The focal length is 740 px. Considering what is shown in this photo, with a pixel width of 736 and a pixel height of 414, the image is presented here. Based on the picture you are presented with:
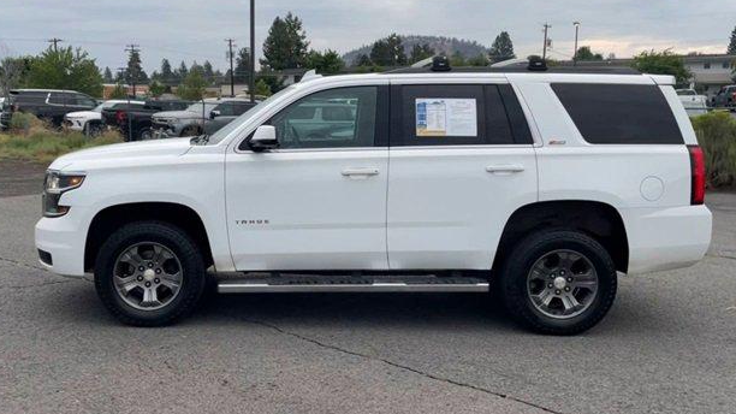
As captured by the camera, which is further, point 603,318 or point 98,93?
point 98,93

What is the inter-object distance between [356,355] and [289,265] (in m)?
0.91

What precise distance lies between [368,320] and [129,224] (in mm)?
2020

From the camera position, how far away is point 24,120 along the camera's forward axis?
2549 cm

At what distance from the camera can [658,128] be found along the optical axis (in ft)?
18.7

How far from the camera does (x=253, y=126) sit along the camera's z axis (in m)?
5.64

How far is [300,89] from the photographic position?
575 cm

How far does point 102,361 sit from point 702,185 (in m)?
4.53

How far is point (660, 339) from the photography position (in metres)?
5.65

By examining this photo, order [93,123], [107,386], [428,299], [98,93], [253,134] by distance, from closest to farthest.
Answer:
[107,386], [253,134], [428,299], [93,123], [98,93]

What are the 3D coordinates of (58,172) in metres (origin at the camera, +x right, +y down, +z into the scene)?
(-2.33, -0.26, 5.62)

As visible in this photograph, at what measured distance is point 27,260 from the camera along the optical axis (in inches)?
310

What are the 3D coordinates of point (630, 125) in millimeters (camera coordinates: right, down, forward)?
(2017, -623, 5703)

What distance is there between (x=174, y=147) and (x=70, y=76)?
47.1 metres

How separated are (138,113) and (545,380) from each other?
22.4 metres

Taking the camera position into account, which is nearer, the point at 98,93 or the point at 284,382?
the point at 284,382

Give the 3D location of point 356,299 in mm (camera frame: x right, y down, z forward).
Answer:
(-103, 830, 6717)

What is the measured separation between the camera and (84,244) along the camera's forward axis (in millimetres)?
5589

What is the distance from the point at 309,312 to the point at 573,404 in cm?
255

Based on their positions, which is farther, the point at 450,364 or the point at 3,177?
the point at 3,177

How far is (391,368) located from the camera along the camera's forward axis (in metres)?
4.92

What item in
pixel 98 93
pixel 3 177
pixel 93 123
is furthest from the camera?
pixel 98 93

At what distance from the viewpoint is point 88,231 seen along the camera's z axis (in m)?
5.59
